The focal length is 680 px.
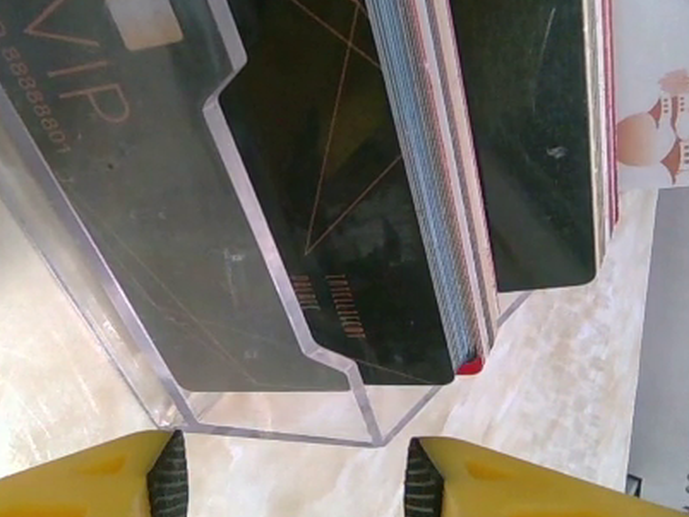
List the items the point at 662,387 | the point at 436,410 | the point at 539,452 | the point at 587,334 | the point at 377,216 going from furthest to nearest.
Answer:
the point at 662,387 → the point at 587,334 → the point at 539,452 → the point at 436,410 → the point at 377,216

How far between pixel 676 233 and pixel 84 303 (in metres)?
0.472

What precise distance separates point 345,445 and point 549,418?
0.195m

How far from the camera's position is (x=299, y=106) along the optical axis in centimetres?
8.6

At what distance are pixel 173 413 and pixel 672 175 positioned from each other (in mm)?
113

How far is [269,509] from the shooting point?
0.183 metres

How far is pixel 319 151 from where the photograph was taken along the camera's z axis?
0.294ft

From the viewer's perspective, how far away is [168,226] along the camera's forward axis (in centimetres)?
10.2

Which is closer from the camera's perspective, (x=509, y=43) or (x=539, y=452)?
(x=509, y=43)

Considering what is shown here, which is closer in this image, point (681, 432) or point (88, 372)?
point (88, 372)

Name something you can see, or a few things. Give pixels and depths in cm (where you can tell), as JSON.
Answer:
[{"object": "clear rack", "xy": [122, 368]}, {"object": "credit cards", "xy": [353, 95], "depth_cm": 8.4}]

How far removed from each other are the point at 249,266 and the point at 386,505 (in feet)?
0.526

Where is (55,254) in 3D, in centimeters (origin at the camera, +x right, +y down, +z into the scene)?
(-5.1, -0.1, 11.5)

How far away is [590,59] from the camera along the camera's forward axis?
10.3cm

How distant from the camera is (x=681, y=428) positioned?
56.2cm

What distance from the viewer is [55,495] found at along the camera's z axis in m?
0.070

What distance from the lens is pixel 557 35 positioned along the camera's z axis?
0.335 ft

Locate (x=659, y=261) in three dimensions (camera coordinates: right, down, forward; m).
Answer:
(0.229, 0.001, 0.512)
